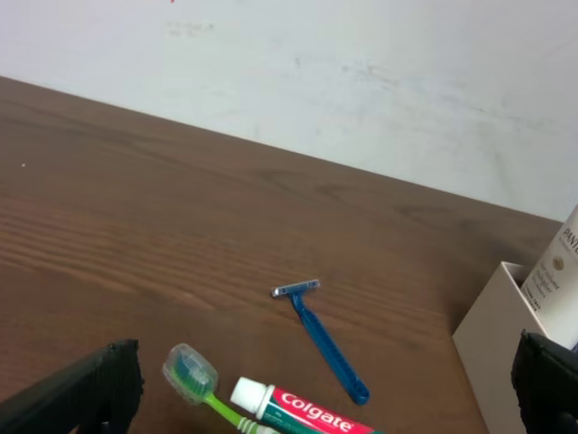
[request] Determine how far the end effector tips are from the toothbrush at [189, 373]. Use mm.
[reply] From the fingertips, the distance to the toothbrush at [189, 373] comes to 182 millimeters.
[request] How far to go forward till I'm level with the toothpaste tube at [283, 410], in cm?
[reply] Looking down the gripper's axis, the fingertips are behind the toothpaste tube at [283, 410] by 9.3 centimeters.
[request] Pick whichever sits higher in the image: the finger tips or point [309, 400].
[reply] In the image, the finger tips appear higher than point [309, 400].
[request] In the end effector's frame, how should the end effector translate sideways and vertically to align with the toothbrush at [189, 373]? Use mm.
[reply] The alignment correction needed for the toothbrush at [189, 373] in the gripper's own frame is 81 millimeters to the left and 123 millimeters down.
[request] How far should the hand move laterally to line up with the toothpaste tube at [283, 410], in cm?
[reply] The left-right offset of the toothpaste tube at [283, 410] with respect to the end effector is 2.2 centimeters to the left.
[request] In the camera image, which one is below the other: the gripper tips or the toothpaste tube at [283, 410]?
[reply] The toothpaste tube at [283, 410] appears below the gripper tips in the camera image.
